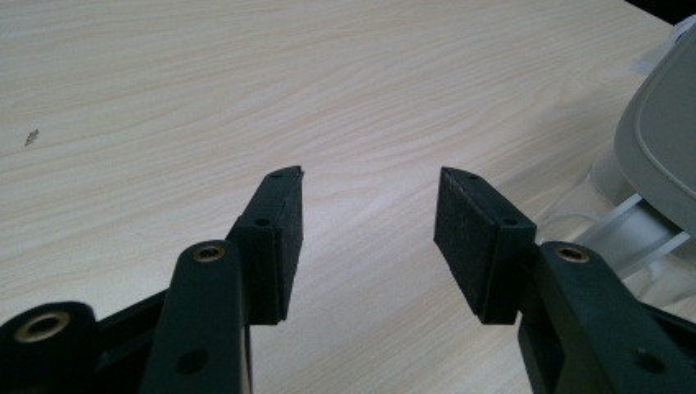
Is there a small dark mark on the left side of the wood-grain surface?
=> Yes, there is a small dark mark on the left side of the surface.
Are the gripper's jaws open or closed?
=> The gripper is open, with a clear gap between its jaws.
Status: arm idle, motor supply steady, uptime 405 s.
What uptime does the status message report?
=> 405 s
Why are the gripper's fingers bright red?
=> The gripper's fingers are actually black, not bright red.
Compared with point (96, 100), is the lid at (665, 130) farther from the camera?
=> no
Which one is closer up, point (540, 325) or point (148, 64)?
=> point (540, 325)
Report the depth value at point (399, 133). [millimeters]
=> about 280 millimeters
